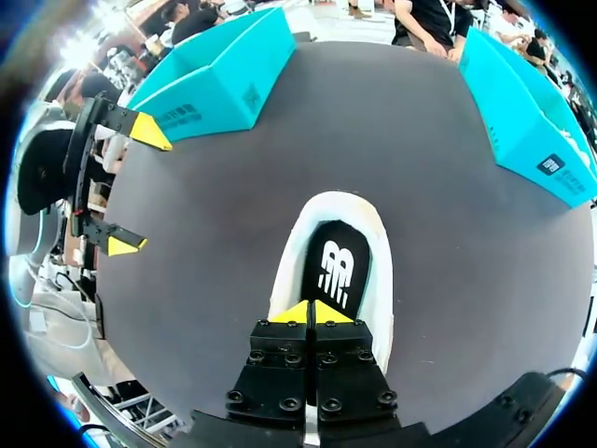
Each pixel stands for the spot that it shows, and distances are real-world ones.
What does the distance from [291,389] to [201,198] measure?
30.5 centimetres

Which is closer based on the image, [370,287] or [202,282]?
[370,287]

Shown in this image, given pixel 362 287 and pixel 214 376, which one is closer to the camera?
pixel 362 287

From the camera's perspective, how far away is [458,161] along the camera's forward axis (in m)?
0.214

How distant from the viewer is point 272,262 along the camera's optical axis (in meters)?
0.235

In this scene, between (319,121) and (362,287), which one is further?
(319,121)

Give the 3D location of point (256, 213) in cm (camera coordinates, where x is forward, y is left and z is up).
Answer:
(25.2, 7.3, 2.2)

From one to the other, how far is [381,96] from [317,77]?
12.6cm

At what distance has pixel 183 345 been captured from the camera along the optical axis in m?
0.237

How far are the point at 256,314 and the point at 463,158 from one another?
1.191 ft

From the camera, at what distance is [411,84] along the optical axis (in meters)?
0.253

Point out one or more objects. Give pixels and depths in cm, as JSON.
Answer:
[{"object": "insole", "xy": [338, 266], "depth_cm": 16.7}]

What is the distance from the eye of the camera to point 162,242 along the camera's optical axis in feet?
0.922

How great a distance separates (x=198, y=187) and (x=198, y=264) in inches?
5.05

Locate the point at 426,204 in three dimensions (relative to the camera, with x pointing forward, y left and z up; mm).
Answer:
(213, -142, 31)

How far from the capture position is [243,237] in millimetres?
249

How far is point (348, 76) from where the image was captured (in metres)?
0.278

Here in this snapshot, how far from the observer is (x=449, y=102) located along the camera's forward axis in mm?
233
